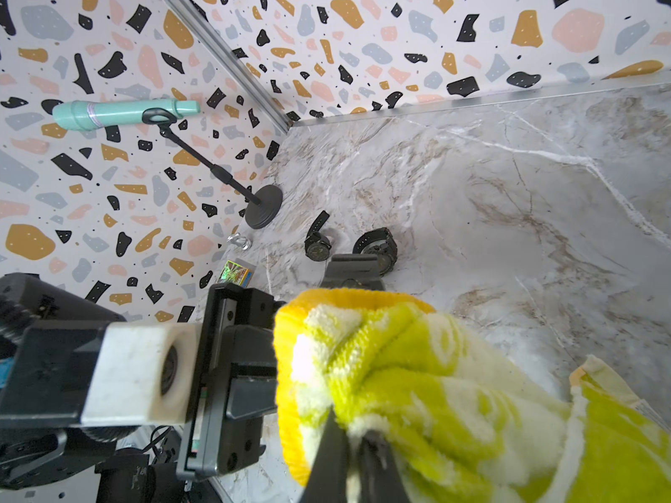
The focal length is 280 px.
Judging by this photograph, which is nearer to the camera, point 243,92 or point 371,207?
point 371,207

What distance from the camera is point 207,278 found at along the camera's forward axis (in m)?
0.804

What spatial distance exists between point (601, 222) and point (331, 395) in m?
0.395

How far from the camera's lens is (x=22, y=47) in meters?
0.513

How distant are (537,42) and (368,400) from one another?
54.9 cm

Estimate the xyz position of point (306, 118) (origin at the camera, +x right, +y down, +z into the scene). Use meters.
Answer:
(-0.079, -0.357, 0.814)

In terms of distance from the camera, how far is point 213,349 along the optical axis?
6.98 inches

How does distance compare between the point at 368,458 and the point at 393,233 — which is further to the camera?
the point at 393,233

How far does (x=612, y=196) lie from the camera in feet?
1.029

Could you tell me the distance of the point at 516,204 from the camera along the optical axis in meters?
0.375

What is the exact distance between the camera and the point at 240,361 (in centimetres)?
16.5

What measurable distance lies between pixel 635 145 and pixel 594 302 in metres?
0.198

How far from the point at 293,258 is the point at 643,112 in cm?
56.7

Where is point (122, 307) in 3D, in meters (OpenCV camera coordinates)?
(-0.484, 0.119, 0.679)

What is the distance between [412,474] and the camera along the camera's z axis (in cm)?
7.7

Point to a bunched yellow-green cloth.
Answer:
[428,374]

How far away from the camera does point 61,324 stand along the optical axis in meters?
0.104

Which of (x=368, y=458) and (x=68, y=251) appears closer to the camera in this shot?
(x=368, y=458)
